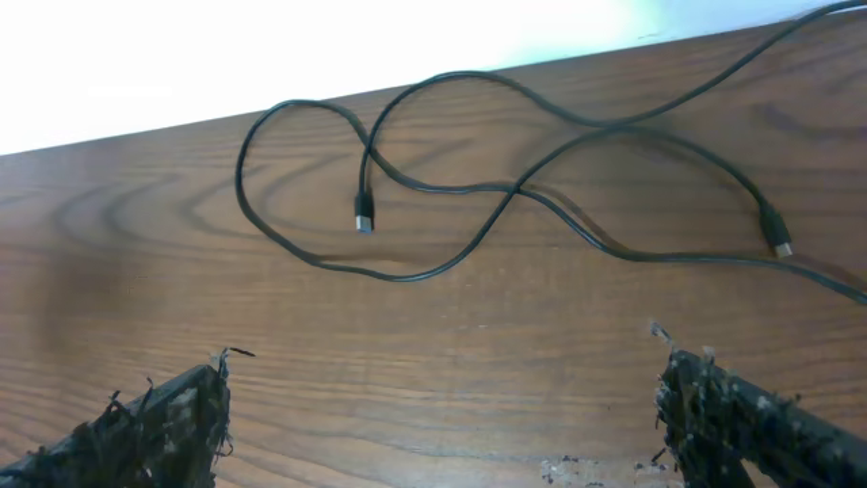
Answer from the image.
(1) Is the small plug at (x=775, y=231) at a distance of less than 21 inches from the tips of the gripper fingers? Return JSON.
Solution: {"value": true}
